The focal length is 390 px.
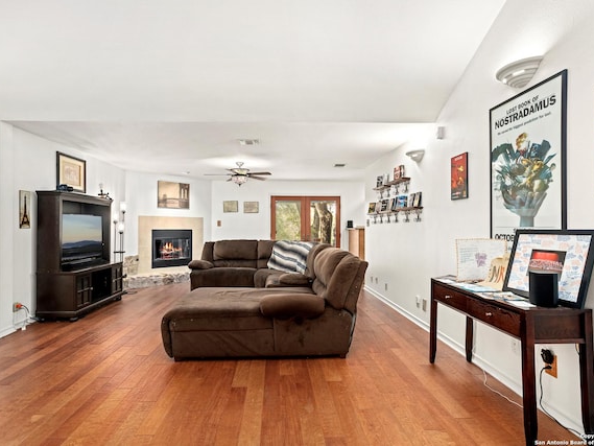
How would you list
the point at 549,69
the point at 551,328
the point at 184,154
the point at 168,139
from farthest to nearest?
the point at 184,154
the point at 168,139
the point at 549,69
the point at 551,328

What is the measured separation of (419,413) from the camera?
237cm

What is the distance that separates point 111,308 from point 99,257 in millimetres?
851

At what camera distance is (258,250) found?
6790mm

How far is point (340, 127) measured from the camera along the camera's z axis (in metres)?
4.37

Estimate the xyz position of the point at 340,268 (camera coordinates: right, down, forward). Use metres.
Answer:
(0.38, 0.40, 3.37)

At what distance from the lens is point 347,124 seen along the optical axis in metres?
4.24

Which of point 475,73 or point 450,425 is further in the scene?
point 475,73

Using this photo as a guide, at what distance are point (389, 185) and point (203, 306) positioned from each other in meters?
3.27

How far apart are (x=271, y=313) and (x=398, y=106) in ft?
7.95

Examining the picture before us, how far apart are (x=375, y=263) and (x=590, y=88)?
4618 millimetres

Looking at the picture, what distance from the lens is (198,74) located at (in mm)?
3563

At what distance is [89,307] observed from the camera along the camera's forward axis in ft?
16.1

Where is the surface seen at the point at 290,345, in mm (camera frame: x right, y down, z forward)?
(-54, 1035, 3296)

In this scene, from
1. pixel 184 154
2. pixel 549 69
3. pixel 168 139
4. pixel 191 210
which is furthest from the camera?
pixel 191 210

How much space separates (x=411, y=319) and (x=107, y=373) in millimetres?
3329

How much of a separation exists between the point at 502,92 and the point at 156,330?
396 cm

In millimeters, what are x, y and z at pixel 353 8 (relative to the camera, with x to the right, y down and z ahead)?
(426, -1623, 2961)

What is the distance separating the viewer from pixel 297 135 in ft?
15.5

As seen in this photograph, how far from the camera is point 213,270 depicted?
247 inches

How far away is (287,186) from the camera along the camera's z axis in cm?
936

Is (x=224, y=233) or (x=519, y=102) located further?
(x=224, y=233)

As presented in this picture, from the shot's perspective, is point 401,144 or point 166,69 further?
point 401,144
